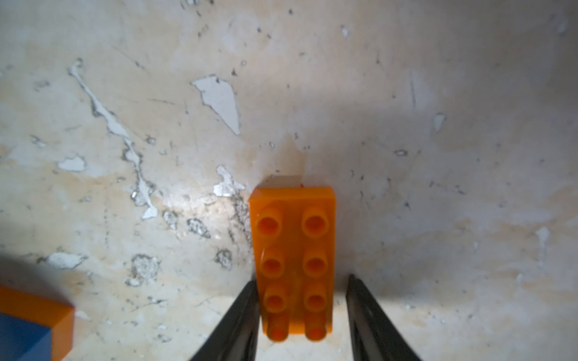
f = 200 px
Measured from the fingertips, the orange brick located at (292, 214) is 4.5 centimetres away.
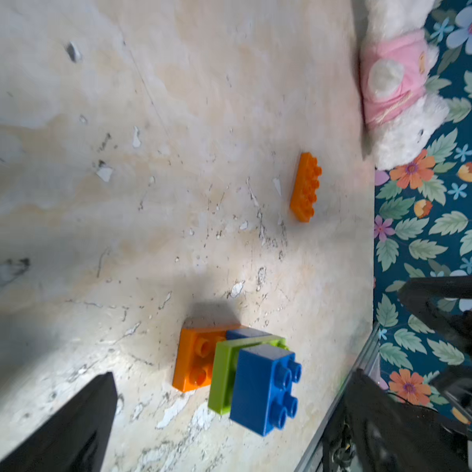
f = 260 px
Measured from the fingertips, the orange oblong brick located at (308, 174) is 22.5 centimetres away.
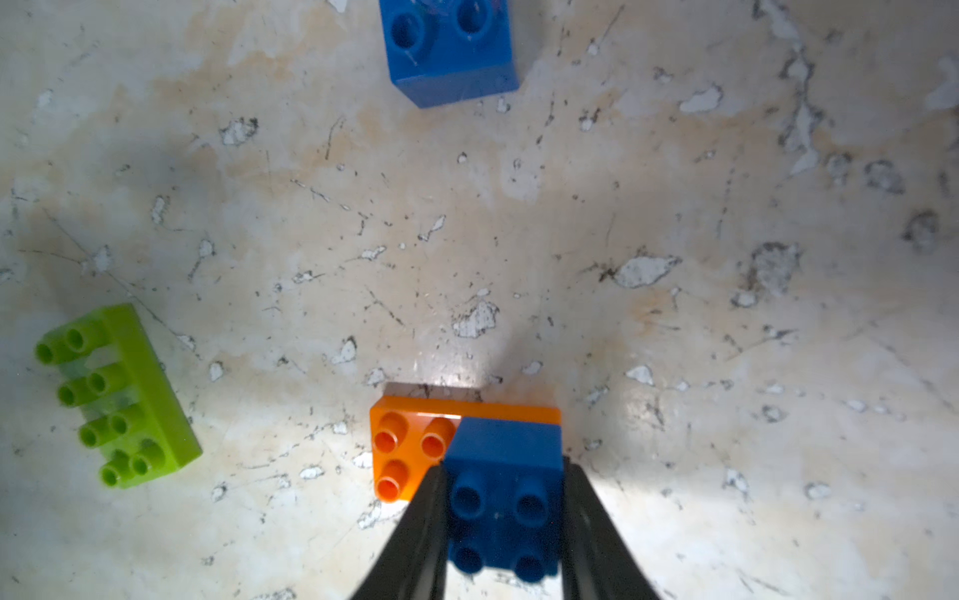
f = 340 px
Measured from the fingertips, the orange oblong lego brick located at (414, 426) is 2.8 centimetres away.
